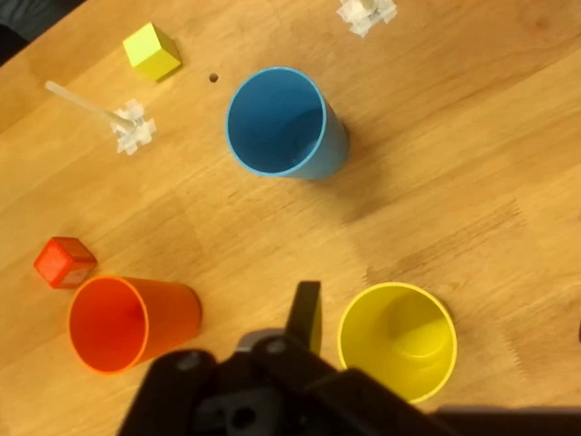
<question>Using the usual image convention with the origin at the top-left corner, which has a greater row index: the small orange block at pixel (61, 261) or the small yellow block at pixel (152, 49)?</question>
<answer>The small orange block.</answer>
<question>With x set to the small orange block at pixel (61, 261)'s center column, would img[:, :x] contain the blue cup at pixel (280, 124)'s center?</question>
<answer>No.</answer>
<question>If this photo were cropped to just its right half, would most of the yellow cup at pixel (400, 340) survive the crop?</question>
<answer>Yes.</answer>
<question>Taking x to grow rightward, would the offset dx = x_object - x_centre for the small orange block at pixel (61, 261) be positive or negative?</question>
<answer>Negative.</answer>
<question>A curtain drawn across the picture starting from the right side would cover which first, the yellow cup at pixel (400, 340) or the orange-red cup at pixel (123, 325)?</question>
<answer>The yellow cup.</answer>
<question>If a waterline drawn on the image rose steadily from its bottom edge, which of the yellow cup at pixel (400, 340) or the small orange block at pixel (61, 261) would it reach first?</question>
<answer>The yellow cup.</answer>
